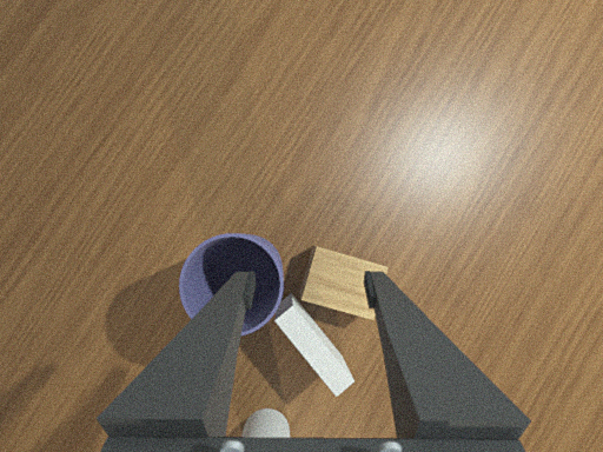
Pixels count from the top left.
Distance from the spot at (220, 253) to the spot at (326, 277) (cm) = 11.0
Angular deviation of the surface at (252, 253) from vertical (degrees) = 90
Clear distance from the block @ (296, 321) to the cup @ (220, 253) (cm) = 1.2
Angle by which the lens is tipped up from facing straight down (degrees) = 4
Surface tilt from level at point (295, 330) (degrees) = 0
